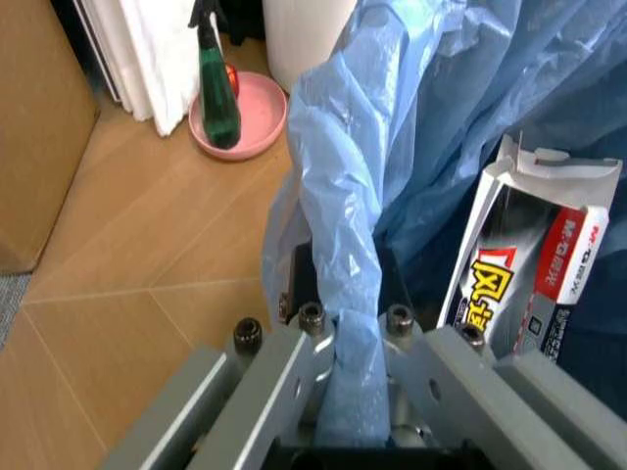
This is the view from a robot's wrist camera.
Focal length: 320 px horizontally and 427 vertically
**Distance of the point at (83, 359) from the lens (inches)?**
18.1 in

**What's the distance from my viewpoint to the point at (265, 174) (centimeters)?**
63.4 cm

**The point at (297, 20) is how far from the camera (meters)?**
0.628 m

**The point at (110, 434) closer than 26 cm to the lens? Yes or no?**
no

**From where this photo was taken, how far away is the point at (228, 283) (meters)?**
0.522 m

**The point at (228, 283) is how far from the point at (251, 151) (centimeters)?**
21.9 cm

